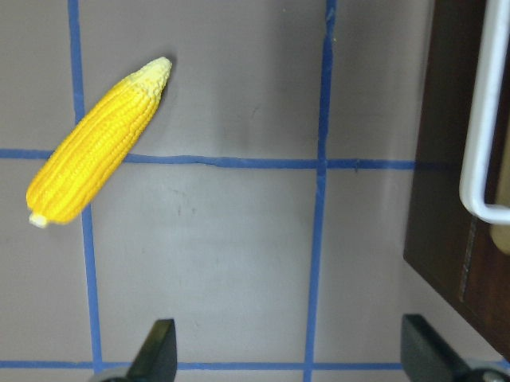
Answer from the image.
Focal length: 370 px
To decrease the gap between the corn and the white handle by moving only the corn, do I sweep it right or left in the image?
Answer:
Right
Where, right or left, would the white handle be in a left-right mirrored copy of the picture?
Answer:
Left
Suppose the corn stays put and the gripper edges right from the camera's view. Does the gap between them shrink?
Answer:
No
